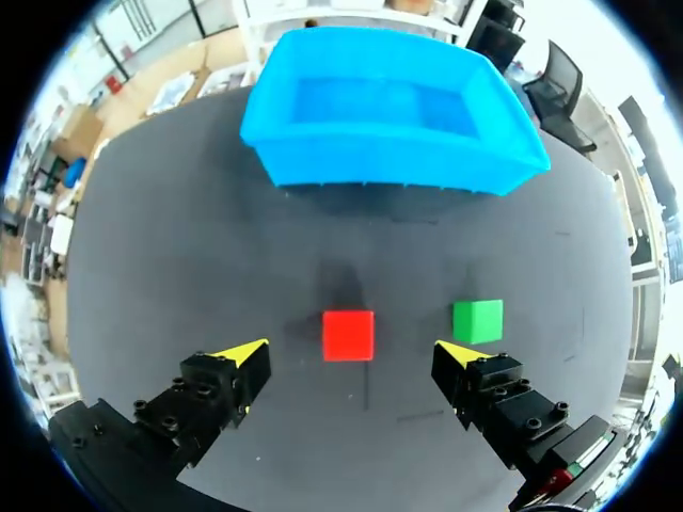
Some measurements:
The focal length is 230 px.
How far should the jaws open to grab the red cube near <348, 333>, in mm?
Approximately 31 mm
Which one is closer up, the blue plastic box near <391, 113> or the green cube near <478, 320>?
The green cube
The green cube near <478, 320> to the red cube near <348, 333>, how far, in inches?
Approximately 3.6 in
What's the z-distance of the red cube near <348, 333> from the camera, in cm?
Approximately 12.9 cm
